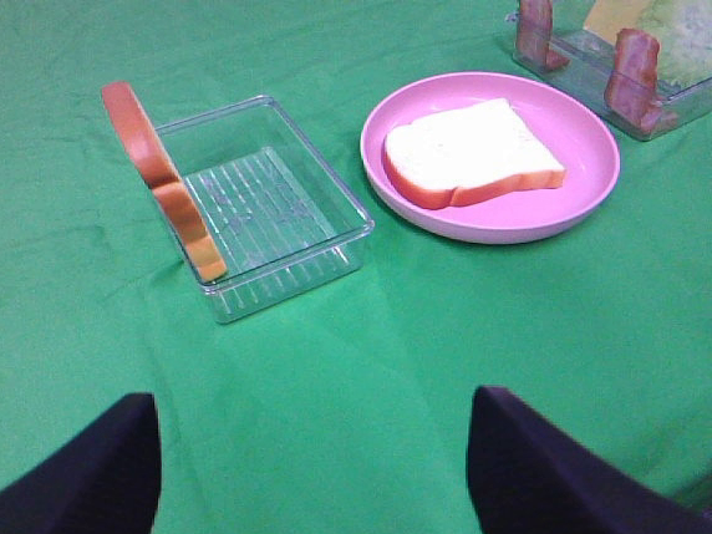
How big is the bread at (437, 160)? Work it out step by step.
Actual span ≈ 13.4 cm
Opposite edges: (384, 171), (538, 140)
Span in pixels = sqrt((538 - 384)^2 + (171 - 140)^2) = 157 px
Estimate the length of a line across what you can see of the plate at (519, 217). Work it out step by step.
Actual span ≈ 20.6 cm
Opposite edges: (362, 157), (619, 157)
Span in pixels = 619 - 362 = 257 px
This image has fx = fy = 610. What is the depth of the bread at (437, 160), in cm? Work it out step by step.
Depth = focal length * actual span / span in pixels = 610 * 13.4 / 157 = 52.1 cm
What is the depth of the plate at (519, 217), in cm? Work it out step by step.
Depth = focal length * actual span / span in pixels = 610 * 20.6 / 257 = 48.9 cm
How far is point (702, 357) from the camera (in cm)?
41.1
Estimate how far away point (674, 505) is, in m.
0.08
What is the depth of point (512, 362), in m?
0.41
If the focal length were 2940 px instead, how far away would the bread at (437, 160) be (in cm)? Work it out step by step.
Depth = focal length * actual span / span in pixels = 2940 * 13.4 / 157 = 250.9 cm
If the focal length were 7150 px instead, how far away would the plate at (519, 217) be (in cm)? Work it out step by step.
Depth = focal length * actual span / span in pixels = 7150 * 20.6 / 257 = 573.1 cm
